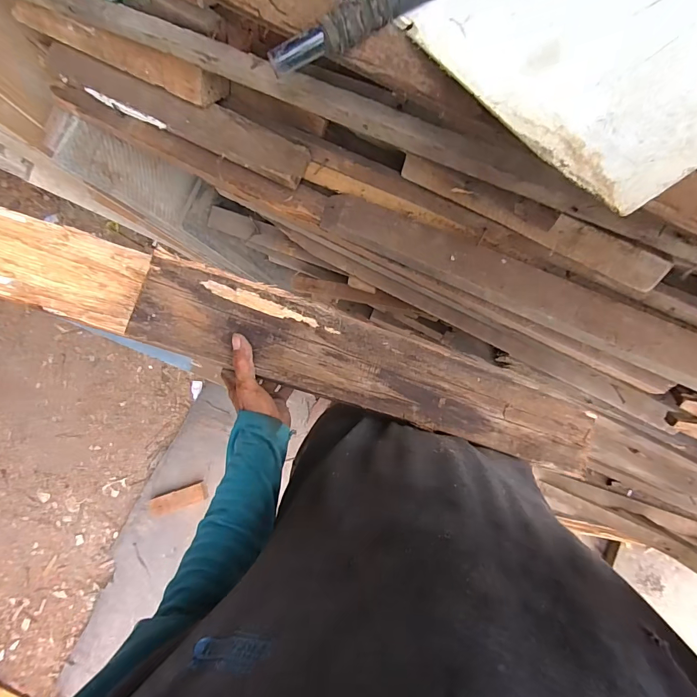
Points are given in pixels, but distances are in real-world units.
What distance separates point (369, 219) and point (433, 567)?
1.569 feet

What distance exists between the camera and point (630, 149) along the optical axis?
0.277 meters

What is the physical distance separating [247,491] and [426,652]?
1.040 ft

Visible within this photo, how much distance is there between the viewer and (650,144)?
0.900ft

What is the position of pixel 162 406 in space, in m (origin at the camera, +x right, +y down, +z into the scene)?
(-0.692, 0.215, 1.446)

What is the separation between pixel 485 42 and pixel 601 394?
630 millimetres

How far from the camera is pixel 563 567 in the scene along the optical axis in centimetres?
26.4

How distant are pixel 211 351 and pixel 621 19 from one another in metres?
0.481

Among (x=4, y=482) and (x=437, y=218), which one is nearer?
(x=437, y=218)

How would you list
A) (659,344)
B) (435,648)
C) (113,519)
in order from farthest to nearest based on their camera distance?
(113,519) → (659,344) → (435,648)

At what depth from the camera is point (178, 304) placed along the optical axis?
47.1cm

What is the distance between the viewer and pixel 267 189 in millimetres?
648

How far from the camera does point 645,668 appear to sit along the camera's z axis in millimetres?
192

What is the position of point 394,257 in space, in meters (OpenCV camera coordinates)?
(0.069, -0.138, 0.600)

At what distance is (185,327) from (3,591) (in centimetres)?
172.5

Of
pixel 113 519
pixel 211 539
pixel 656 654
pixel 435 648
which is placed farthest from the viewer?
pixel 113 519

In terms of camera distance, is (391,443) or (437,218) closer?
(391,443)

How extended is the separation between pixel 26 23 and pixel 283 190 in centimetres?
48.0

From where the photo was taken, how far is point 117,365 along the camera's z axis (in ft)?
4.859

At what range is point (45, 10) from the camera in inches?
22.77

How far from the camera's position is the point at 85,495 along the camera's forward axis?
145.2 centimetres

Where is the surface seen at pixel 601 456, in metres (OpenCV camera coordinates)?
(0.718, 0.306, 1.131)
